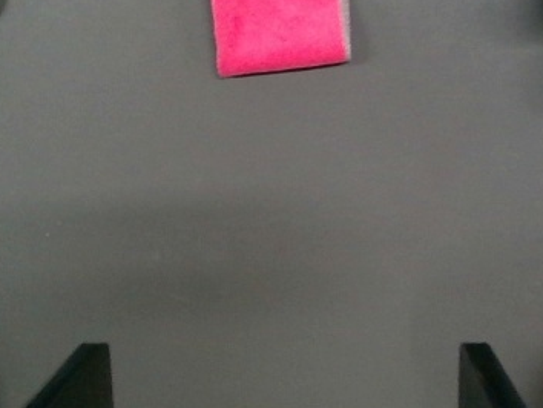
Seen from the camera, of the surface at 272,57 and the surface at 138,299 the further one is the surface at 138,299.
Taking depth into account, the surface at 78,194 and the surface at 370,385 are 35.7 cm apart.
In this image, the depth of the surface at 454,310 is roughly 59.9 cm.
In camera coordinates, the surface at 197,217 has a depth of 60.1 cm.
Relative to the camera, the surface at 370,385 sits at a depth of 63.0 cm.
